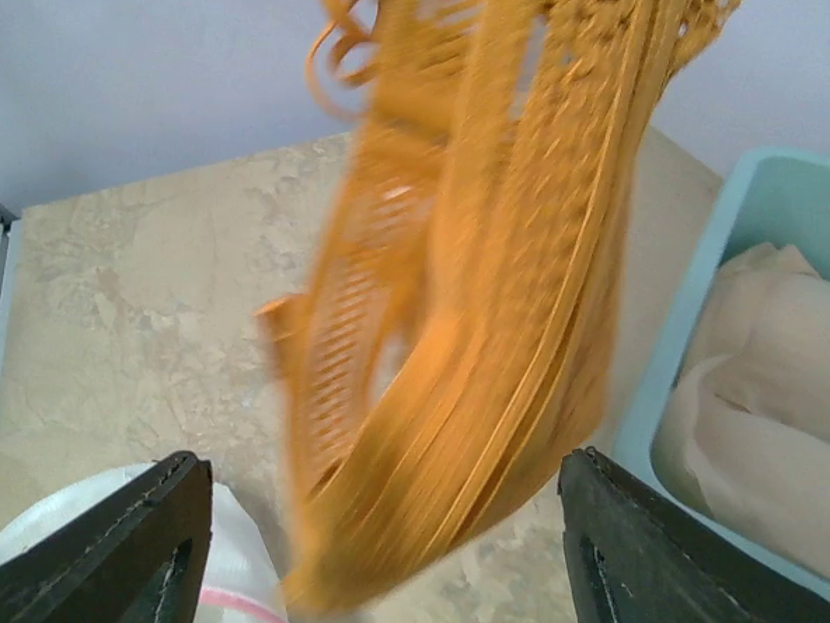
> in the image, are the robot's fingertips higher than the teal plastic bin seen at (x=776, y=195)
No.
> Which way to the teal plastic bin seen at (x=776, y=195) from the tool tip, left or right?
Right.
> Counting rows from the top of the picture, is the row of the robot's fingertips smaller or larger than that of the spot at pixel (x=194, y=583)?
The row number is smaller for the robot's fingertips.
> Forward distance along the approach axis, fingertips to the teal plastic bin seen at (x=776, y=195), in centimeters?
28.6 cm ahead.
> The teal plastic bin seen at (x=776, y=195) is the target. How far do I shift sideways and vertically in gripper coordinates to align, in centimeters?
The gripper should go 25.9 cm to the right and 3.0 cm down.
